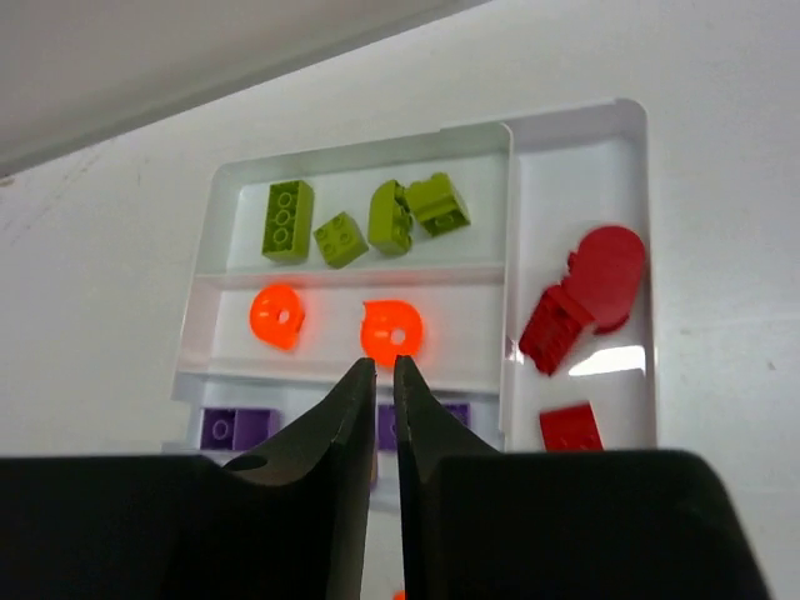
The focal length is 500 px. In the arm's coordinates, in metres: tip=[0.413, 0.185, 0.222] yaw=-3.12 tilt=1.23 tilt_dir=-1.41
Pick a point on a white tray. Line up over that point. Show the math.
White tray: at (540, 178)
Going straight down, the gripper lands at: (385, 367)
Error right in the image ~ 0.040 m
Error up in the image ~ 0.167 m
Image right, in the arm's axes = (cos(yaw), sin(yaw)) = (cos(-3.12), sin(-3.12)) = (-1.000, -0.022)
Image up, in the arm's axes = (-sin(yaw), cos(yaw)) = (0.022, -1.000)
Move = error right * image right + error up * image up = 0.040 * (-1.000, -0.022) + 0.167 * (0.022, -1.000) = (-0.036, -0.168) m
Goal = tip + move = (0.413, 0.185) + (-0.036, -0.168) = (0.377, 0.017) m
Distance to move = sqrt((-0.036)**2 + (-0.168)**2) = 0.172 m
Lined up to begin with (within 0.02 m)? 0.172 >= 0.02, so no
